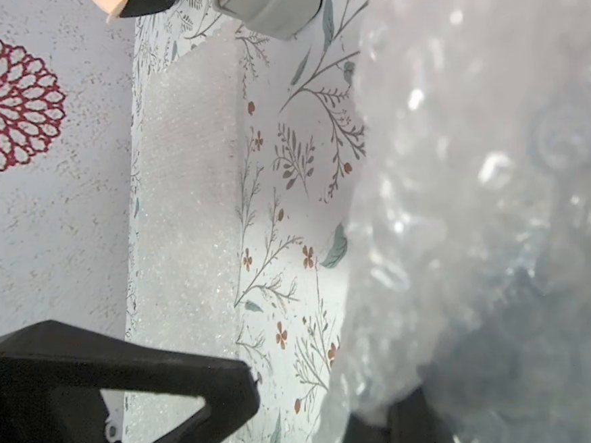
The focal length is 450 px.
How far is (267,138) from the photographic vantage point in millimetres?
300

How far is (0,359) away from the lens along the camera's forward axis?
0.157 meters

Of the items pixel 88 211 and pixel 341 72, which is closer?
pixel 341 72

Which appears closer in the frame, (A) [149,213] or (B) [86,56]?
(A) [149,213]

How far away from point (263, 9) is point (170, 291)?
32.1 centimetres

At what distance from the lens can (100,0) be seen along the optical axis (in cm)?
44.4

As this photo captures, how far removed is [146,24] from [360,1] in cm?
50.1

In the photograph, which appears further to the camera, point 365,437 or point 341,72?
point 341,72

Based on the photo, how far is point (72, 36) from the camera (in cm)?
72.7

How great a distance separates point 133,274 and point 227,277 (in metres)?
0.357

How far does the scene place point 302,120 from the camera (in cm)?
25.8

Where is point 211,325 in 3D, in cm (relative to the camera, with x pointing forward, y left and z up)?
(38.4, 5.9, -7.0)

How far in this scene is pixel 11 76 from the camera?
0.699 metres

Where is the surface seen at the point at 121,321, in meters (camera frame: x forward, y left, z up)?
(0.773, 0.245, -0.130)

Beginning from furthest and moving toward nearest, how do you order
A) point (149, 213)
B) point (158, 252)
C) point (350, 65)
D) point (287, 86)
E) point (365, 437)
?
point (149, 213) → point (158, 252) → point (287, 86) → point (350, 65) → point (365, 437)

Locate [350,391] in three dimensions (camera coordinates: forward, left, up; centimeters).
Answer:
(9.3, -1.2, -3.0)

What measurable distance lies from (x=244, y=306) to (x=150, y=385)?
0.566 ft

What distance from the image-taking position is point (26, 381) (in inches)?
6.37

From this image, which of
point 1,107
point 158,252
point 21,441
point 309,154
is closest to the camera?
point 21,441

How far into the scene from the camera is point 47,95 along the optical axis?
28.27 inches

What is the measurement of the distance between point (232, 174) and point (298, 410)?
15.7cm

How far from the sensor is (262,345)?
0.312 metres

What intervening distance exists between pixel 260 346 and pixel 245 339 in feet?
0.084
